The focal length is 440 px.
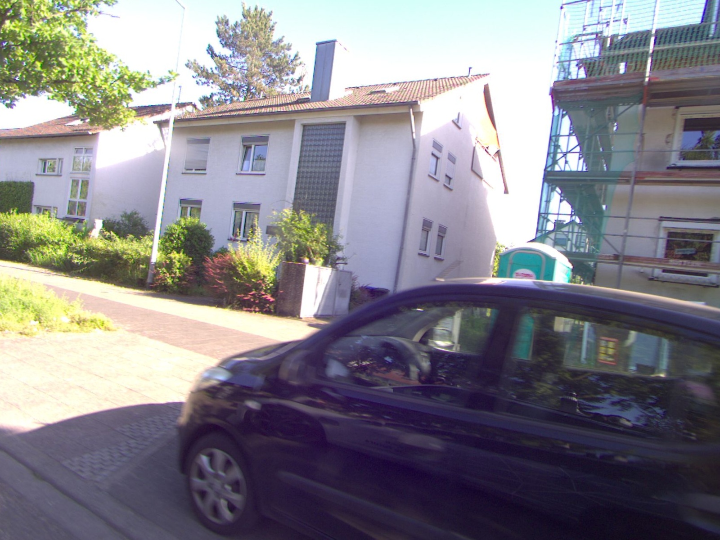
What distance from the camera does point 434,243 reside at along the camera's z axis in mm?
17089

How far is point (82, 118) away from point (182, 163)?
1308 cm

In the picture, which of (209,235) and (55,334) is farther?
(209,235)

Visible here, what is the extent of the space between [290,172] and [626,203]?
11.5 m

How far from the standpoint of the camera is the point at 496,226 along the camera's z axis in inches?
944

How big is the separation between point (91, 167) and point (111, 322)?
850 inches

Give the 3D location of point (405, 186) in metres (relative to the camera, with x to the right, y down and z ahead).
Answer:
(1.57, -2.74, 15.31)

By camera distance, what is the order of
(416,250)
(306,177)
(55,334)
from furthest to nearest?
(306,177), (416,250), (55,334)

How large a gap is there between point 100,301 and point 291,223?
16.2 feet

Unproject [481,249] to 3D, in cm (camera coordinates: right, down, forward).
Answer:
(619, -101, 2229)

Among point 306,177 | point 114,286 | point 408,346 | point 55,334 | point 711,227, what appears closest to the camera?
point 408,346

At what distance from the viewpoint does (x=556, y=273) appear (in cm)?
803

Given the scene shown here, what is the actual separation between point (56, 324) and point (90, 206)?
21424mm

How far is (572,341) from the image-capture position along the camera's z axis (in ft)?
5.45

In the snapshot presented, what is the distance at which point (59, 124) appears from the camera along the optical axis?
3108 centimetres

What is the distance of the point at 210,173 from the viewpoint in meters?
20.6

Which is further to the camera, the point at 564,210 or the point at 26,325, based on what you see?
the point at 564,210

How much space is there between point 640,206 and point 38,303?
13.3m

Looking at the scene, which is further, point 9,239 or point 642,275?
point 9,239

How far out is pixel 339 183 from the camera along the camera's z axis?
16.1m

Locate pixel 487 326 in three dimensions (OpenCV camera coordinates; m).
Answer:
(0.53, 0.23, 1.83)

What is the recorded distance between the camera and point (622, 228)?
38.0ft

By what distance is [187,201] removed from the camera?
70.0ft
